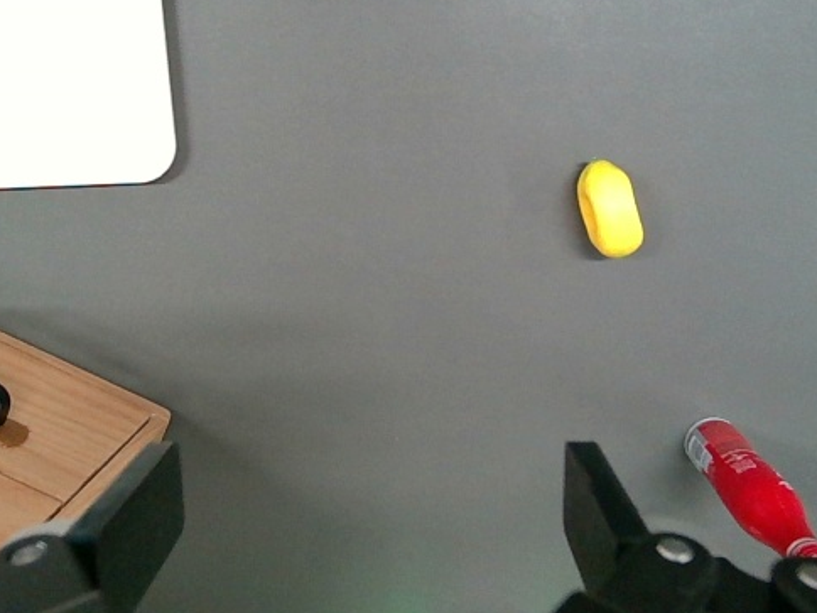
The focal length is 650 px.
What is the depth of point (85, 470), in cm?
50.4
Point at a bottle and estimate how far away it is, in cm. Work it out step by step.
Position in the image: (760, 500)
Edge pixels: (734, 516), (779, 475)
Size in the image = sqrt((779 - 734)^2 + (516 - 475)^2) = 61 px
Real size ≈ 4.9 cm
Depth = focal length * real size / size in the image = 650 * 4.9 / 61 = 52.2 cm
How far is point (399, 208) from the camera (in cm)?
58.8
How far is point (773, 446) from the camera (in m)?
0.63
